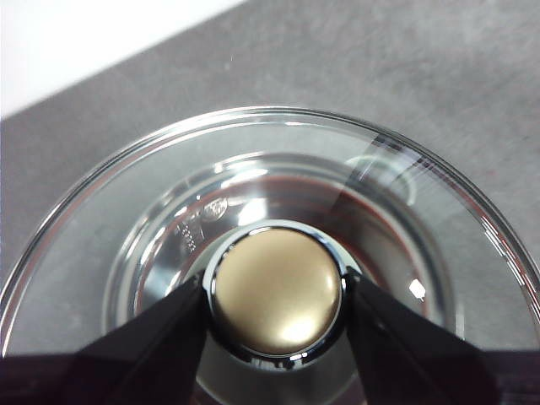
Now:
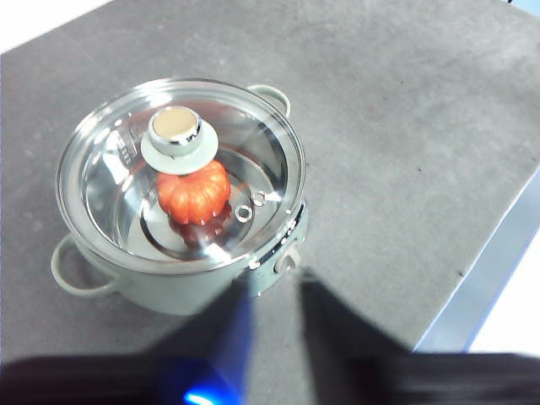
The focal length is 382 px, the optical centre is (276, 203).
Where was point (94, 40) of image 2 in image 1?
[153, 82]
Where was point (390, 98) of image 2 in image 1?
[513, 159]
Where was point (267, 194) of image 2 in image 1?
hidden
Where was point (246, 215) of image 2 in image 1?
hidden
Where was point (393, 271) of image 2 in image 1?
out of view
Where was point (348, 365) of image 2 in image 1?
on the gripper
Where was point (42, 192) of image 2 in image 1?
[85, 273]
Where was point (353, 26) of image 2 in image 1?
[455, 66]
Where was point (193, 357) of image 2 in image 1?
on the gripper
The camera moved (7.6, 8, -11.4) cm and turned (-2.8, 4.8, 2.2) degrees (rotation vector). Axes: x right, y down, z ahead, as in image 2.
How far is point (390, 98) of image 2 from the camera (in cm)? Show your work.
Same point in image 1: (513, 159)
Lens distortion: small
With the camera's turn undone = (513, 159) rotated by (2.8, -4.8, -2.2) degrees = (470, 134)
Disparity in x = 470 - 390 = 80 px
Pixels from centre = 470 - 276 = 194 px
Depth = (focal length * move right - pixels from centre * move ahead) / disparity = (382 * 7.6 - 194 * (-11.4)) / 80 = (2903.2 - (-2211.6)) / 80 = 5114.8 / 80 = 63.9 cm
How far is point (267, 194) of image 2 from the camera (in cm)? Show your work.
Same point in image 1: hidden, so can't triangulate
Depth by eye ≈ 46.8 cm
